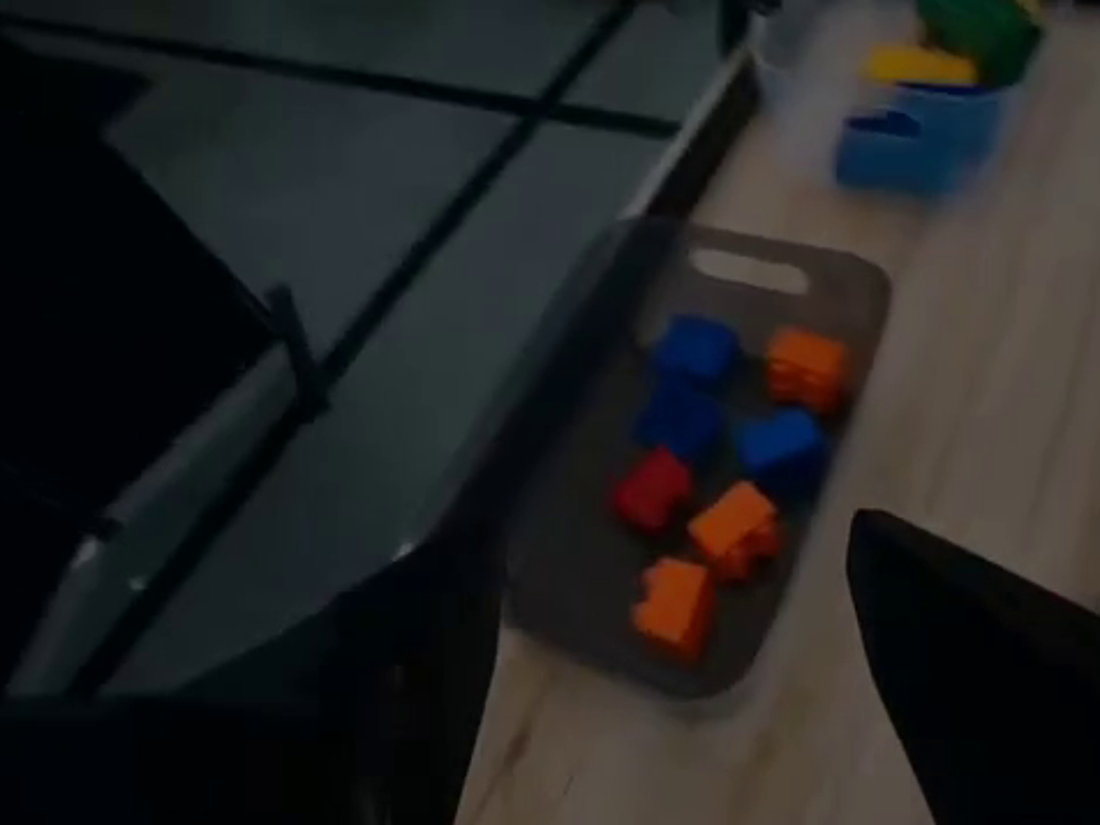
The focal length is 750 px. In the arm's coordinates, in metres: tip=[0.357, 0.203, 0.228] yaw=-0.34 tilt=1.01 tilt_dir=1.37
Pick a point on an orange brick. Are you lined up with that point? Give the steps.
Orange brick: pixel (673, 613)
Spot straight below the gripper: (777, 818)
Gap right in the picture ≈ -0.029 m
Gap up in the picture ≈ 0.068 m
Picture right, in the arm's axes = (cos(yaw), sin(yaw)) = (cos(-0.34), sin(-0.34)) = (0.943, -0.333)
Picture up, in the arm's axes = (-sin(yaw), cos(yaw)) = (0.333, 0.943)
Move = gap right * picture right + gap up * picture up = -0.029 * (0.943, -0.333) + 0.068 * (0.333, 0.943) = (-0.005, 0.074) m
Goal = tip + move = (0.357, 0.203) + (-0.005, 0.074) = (0.352, 0.277) m
Distance to move = sqrt((-0.005)^2 + 0.074^2) = 0.074 m
Lined up (within 0.02 m)? 0.074 >= 0.02, so no
